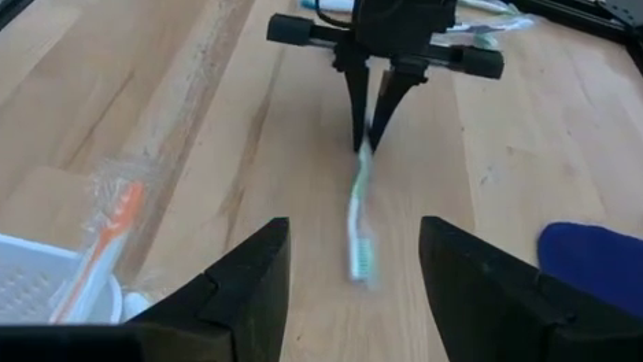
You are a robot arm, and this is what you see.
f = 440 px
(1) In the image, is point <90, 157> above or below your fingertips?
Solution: Above.
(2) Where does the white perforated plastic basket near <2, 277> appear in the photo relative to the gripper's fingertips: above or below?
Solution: Below.
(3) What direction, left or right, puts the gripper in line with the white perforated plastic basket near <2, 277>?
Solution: Left.
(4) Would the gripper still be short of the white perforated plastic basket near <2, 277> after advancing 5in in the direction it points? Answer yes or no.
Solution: No.
